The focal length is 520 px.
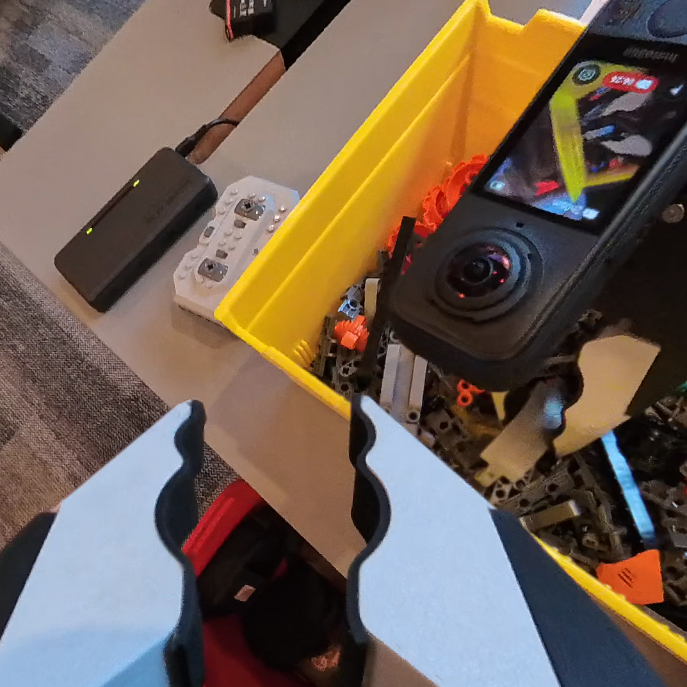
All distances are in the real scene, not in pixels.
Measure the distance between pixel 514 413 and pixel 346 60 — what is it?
1.029ft

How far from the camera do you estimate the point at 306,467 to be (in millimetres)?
318

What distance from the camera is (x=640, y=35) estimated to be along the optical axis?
0.527 ft

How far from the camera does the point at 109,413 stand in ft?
3.805

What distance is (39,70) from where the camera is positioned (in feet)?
5.516

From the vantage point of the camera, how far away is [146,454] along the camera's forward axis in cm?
10.2

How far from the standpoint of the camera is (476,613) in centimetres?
7.0

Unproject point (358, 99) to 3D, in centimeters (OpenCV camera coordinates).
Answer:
(0.6, -17.3, 43.8)

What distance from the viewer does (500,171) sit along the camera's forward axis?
15.8cm

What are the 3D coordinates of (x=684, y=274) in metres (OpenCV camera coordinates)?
(0.105, -0.018, 0.186)

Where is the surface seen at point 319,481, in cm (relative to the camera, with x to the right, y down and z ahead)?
(-1.6, 8.9, 31.3)

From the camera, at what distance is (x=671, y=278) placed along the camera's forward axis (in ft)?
0.620

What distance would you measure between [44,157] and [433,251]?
0.455 metres

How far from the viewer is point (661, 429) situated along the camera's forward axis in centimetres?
27.7
